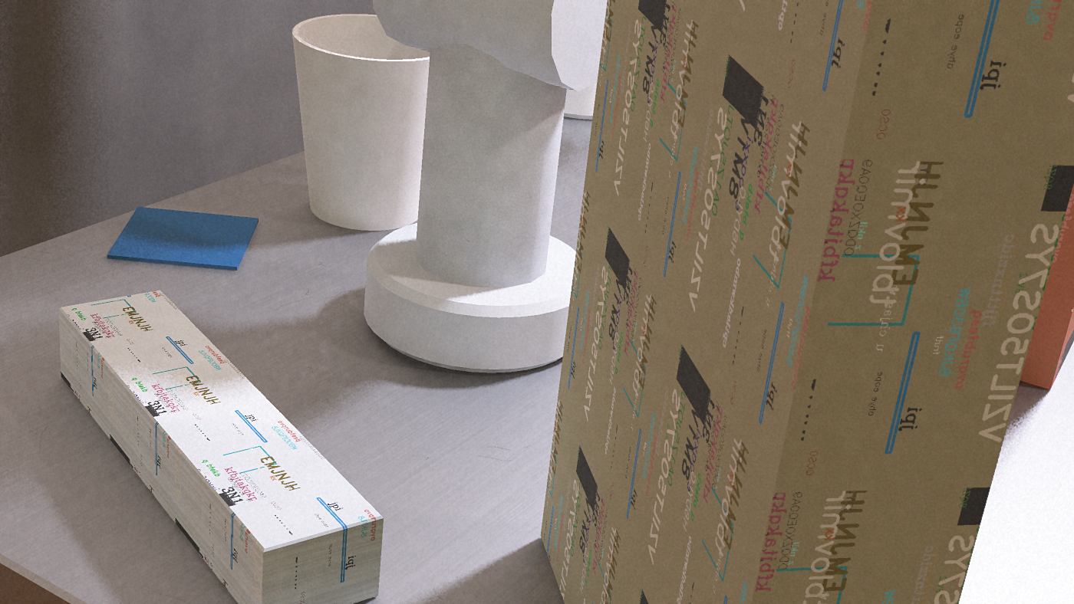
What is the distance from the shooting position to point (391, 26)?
0.676 m

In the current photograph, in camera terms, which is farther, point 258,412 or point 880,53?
point 258,412

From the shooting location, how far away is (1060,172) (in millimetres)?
330

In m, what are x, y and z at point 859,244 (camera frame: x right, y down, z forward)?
(0.070, -0.012, 0.327)

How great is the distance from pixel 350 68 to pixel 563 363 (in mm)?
298

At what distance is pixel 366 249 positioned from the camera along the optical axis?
0.817 m

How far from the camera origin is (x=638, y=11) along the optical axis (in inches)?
18.12

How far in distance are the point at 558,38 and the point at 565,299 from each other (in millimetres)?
131

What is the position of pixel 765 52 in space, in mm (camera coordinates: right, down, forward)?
(55, -60, 359)

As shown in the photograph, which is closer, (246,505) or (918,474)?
(918,474)

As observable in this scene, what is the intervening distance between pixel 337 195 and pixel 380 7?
18.3 centimetres

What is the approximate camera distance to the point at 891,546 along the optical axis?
367 mm

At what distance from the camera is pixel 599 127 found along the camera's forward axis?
504 mm

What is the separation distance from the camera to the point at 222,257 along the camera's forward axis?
783mm

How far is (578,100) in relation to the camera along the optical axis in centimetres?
104.9

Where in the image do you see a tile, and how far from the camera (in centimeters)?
(184,238), 80.0 centimeters

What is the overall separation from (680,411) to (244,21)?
39.69 inches

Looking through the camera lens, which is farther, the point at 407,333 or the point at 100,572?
the point at 407,333
